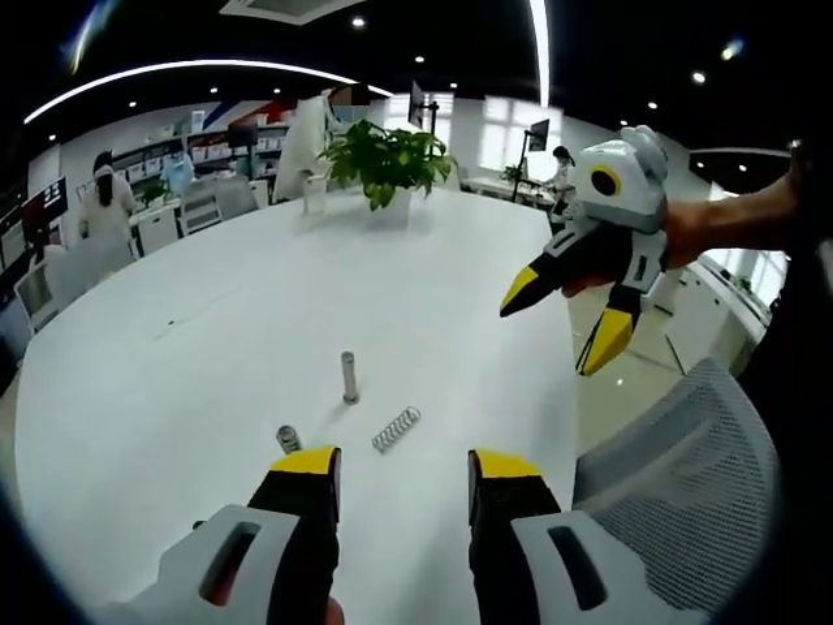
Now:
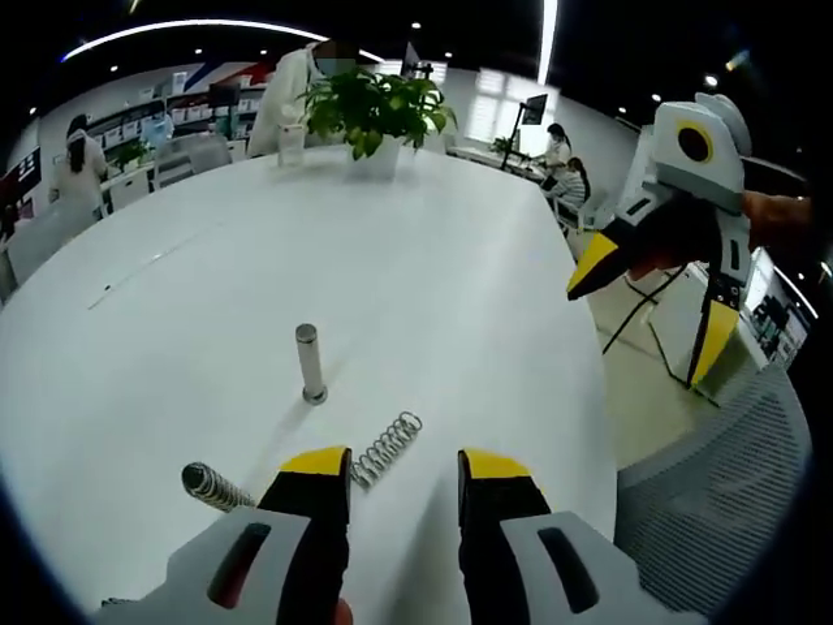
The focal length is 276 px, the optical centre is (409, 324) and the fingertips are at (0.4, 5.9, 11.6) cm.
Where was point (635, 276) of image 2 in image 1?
[568, 294]
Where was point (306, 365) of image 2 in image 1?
[347, 378]
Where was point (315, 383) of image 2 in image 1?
[351, 390]
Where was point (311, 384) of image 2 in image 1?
[349, 391]
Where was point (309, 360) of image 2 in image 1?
[349, 374]
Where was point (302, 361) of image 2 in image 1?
[345, 375]
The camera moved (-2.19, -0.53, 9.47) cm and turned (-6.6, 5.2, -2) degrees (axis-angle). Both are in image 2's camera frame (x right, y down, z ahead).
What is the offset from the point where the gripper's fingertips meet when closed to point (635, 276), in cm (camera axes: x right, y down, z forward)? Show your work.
Match in image 1: (568, 294)
Lens distortion: too large to triangulate
Depth by eye: about 15.3 cm
Right of the camera: about 17.0 cm
Down from the camera: about -3.6 cm
From the fingertips = (right, down, depth) - fingertips = (17.0, -3.6, 15.3) - (0.4, 5.9, 11.6) = (16.6, -9.5, 3.7) cm
If I closed now, would that point be between the fingertips? no
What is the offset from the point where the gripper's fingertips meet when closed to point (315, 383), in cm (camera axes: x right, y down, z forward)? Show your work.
Match in image 1: (351, 390)
Lens distortion: small
Corrected for the turn = (351, 390) rotated by (6.6, -5.2, 2) degrees = (324, 356)
Shift in y = 356 - 383 = -27 px
Pixels from centre = 356 - 324 = 32 px
Depth = (focal length * move down - pixels from centre * move ahead) / shift = (276 * (-0.53) - 32 * 9.47) / (-27) = (-146.28 - 303.04) / (-27) = -449.32 / (-27) = 16.6 cm
Right of the camera: about -6.0 cm
Down from the camera: about 3.7 cm
From the fingertips = (right, down, depth) - fingertips = (-6.0, 3.7, 16.6) - (0.4, 5.9, 11.6) = (-6.4, -2.2, 5.0) cm
If I closed now, would that point be between the fingertips? no
